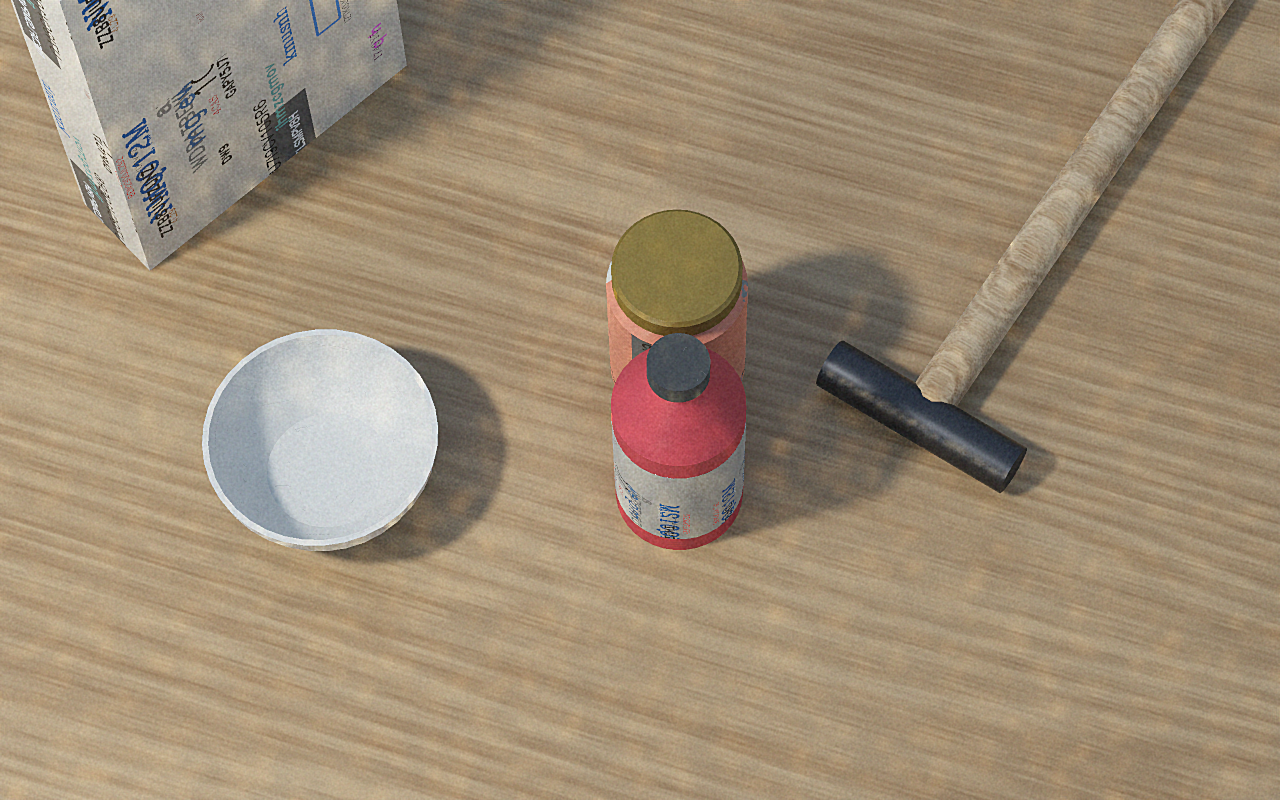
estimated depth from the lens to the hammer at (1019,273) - 1.70 meters.
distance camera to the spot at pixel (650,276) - 1.60 meters.
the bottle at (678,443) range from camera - 1.56 meters.
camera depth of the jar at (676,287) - 1.59 meters.
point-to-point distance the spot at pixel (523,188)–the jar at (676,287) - 0.19 meters.
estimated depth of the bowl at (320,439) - 1.69 meters.
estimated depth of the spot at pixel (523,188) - 1.75 meters.
